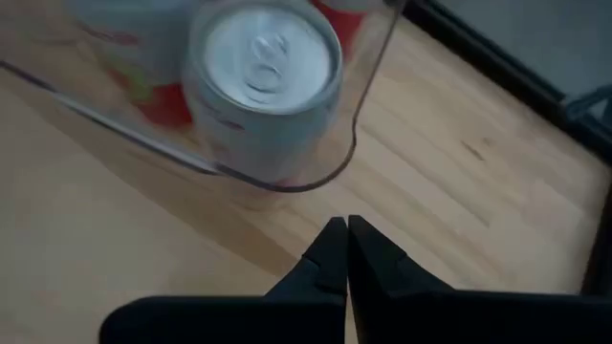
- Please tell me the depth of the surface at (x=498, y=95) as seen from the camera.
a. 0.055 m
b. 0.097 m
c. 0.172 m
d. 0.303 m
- d. 0.303 m
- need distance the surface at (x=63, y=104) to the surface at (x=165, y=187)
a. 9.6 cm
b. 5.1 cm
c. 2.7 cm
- a. 9.6 cm
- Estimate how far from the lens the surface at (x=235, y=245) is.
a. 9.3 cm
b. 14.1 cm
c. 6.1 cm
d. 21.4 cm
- d. 21.4 cm
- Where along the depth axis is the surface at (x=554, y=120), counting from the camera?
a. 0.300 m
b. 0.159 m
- a. 0.300 m
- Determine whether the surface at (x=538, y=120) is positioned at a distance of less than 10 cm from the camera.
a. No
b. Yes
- a. No
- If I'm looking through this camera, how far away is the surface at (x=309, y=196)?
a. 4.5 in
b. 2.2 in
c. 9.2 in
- c. 9.2 in
